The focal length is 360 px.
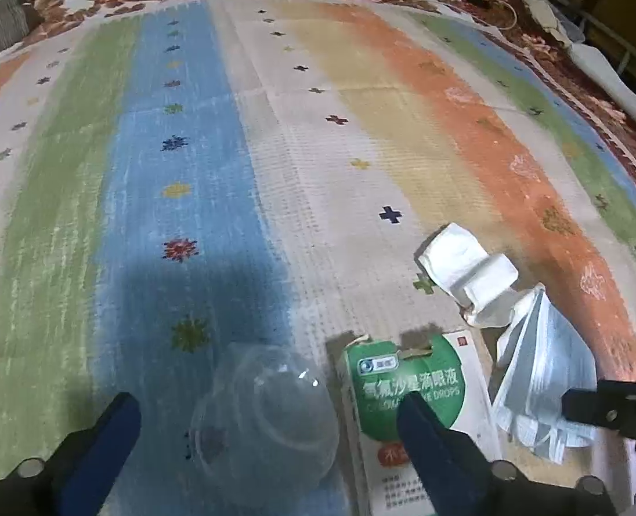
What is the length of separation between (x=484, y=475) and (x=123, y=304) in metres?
0.197

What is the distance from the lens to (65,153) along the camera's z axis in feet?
0.849

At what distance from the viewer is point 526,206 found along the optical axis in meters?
0.297

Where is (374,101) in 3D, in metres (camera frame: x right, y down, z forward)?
(0.063, -0.164, 0.347)

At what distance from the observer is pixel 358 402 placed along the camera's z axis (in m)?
0.147

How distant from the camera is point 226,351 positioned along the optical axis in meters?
0.180

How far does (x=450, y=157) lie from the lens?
31.1 cm

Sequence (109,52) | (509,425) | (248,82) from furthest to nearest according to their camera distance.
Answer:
(109,52), (248,82), (509,425)

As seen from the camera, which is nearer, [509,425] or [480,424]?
[480,424]

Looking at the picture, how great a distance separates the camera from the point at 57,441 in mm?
132

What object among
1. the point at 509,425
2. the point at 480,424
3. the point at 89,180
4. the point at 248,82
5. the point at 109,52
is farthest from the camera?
the point at 109,52

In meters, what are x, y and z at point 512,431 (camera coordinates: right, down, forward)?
(0.118, 0.095, 0.168)

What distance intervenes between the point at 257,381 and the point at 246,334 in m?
0.027

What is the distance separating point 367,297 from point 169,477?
14.8cm

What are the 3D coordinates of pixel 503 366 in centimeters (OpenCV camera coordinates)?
(11.4, 6.1, 18.8)

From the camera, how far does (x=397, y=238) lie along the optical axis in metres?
0.241

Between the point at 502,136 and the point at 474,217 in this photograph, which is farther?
the point at 502,136

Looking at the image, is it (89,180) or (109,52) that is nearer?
(89,180)

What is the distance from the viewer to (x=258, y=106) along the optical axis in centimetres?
31.5

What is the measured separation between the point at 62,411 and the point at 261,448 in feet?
0.367

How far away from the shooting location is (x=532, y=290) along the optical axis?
0.203m

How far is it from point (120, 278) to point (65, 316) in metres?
0.044
